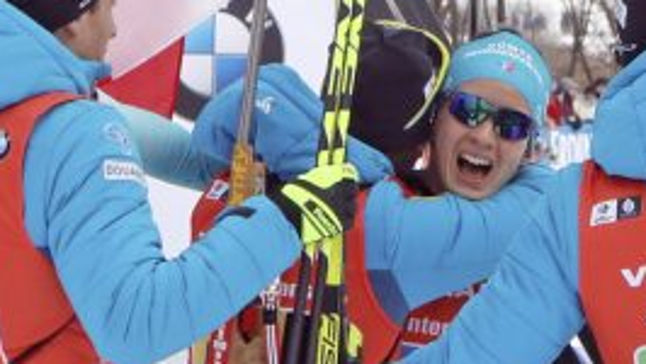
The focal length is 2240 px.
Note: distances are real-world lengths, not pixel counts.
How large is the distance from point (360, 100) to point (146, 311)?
102 cm

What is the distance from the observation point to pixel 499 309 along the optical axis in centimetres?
305

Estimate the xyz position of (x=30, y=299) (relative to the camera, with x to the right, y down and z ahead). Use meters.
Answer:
(-0.40, 0.16, 3.13)

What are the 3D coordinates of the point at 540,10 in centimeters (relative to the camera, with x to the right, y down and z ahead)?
(490, -386, 5046)

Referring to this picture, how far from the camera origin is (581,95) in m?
36.1

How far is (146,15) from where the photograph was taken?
5477 millimetres

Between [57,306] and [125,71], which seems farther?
[125,71]

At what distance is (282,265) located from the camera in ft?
10.1

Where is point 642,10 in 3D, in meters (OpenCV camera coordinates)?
(0.45, -0.24, 3.17)

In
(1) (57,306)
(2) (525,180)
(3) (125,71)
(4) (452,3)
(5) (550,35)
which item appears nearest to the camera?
(1) (57,306)

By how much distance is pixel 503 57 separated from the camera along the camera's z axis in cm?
399

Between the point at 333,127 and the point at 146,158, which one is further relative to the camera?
the point at 146,158

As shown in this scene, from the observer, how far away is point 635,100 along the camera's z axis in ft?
9.88

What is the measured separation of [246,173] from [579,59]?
40.1 meters

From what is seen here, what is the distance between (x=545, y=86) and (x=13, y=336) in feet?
4.24

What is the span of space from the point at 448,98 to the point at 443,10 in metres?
29.6

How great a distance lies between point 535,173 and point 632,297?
1.00m

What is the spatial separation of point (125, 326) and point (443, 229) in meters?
0.86

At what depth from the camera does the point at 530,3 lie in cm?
5120

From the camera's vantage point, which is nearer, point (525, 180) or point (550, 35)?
point (525, 180)

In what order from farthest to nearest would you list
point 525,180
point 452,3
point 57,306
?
point 452,3 → point 525,180 → point 57,306

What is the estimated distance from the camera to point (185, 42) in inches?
220

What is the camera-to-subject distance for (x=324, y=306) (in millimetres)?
3452
